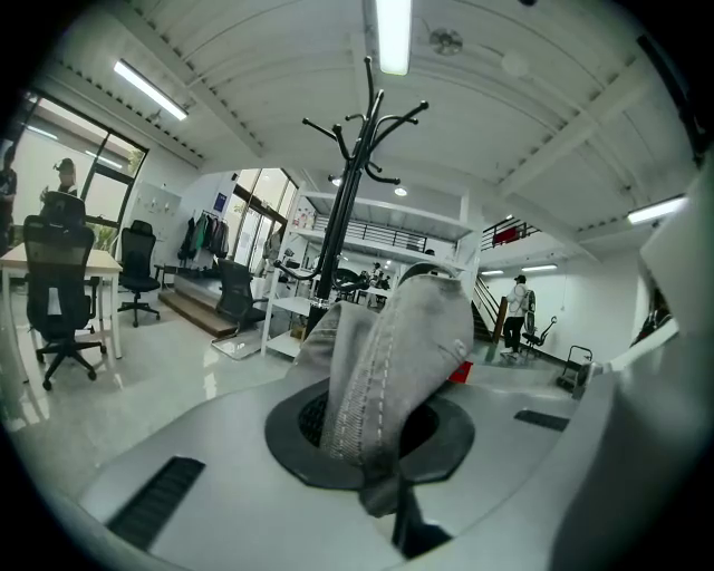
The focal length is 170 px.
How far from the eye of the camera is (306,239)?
6.513 feet

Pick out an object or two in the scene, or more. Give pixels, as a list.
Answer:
- grey cap (396, 339)

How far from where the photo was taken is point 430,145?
1.67 metres

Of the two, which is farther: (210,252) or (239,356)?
(210,252)

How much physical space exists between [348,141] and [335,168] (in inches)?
23.50

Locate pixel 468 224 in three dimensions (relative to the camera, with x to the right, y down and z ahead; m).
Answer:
(1.092, -0.602, 1.486)

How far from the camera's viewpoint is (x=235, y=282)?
1.44 metres

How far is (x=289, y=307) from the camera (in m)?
1.64

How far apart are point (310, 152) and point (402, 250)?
218.1 cm

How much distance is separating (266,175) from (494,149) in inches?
228.89

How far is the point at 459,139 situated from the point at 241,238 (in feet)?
18.13

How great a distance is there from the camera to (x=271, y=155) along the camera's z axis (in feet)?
7.34

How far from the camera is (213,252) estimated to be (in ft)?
10.54

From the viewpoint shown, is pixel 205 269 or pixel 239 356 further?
pixel 205 269

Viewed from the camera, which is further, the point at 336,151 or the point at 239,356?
the point at 336,151

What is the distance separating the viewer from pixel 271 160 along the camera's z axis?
2270 mm

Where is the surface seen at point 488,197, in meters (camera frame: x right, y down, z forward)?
(1.865, -1.258, 1.950)

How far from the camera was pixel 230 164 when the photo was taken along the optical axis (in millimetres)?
2356
